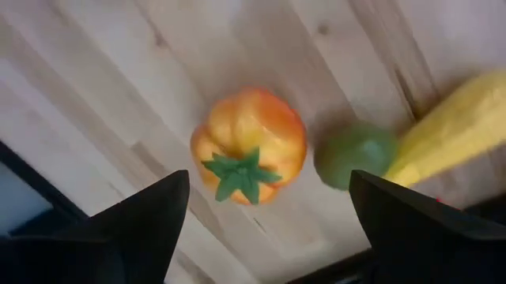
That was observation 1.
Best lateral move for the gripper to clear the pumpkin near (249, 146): right.
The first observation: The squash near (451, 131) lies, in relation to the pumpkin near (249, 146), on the right side of it in the image.
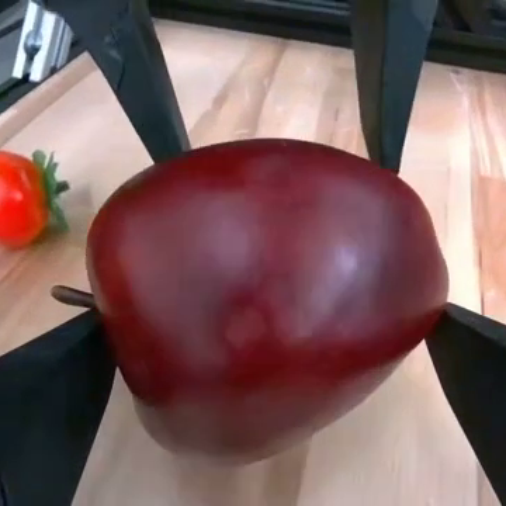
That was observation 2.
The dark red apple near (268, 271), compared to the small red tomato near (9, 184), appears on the right side in the image.
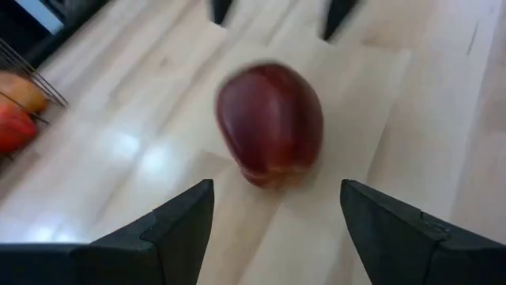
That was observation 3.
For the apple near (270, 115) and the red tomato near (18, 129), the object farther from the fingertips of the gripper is the red tomato.
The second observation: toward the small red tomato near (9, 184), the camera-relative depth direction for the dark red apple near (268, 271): farther
